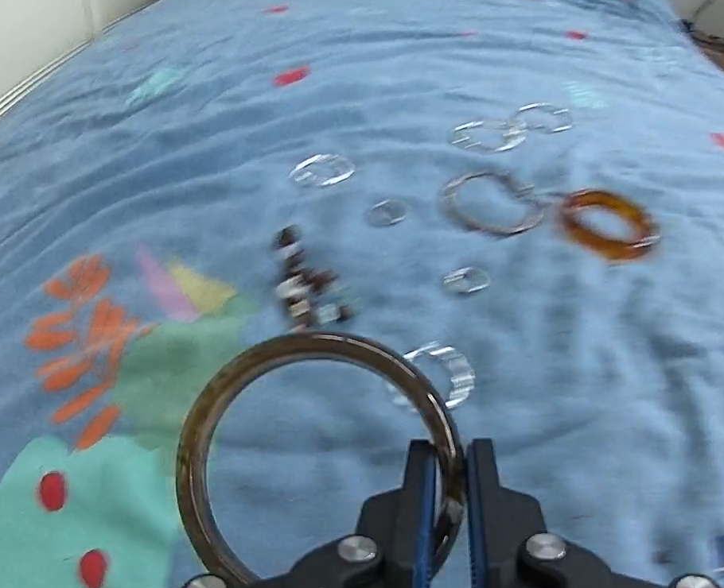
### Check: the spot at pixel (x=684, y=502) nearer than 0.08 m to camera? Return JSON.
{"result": false}

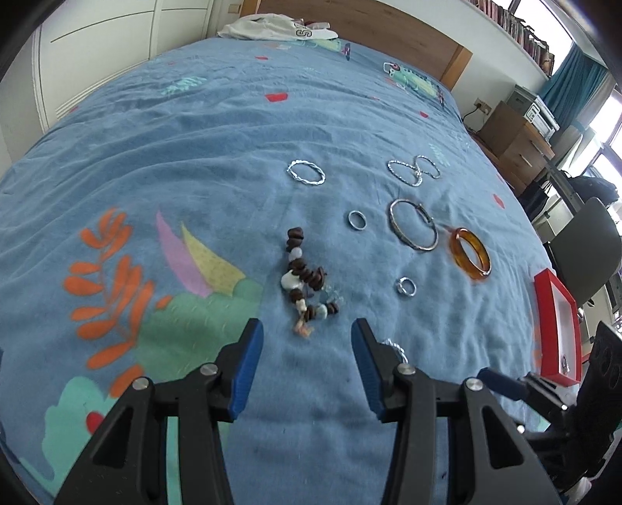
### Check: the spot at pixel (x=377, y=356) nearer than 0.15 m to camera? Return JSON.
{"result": true}

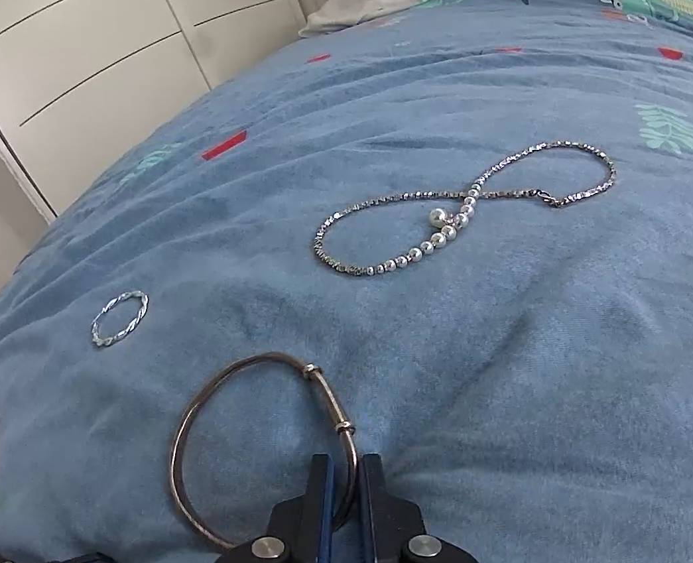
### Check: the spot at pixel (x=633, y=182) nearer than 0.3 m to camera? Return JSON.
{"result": true}

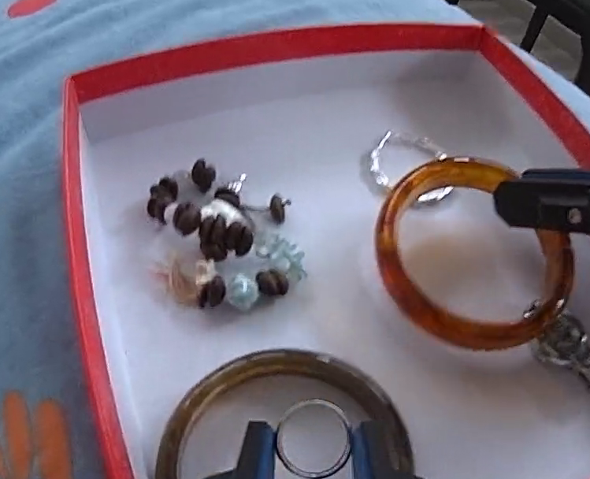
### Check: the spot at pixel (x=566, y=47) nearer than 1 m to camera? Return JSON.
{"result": false}

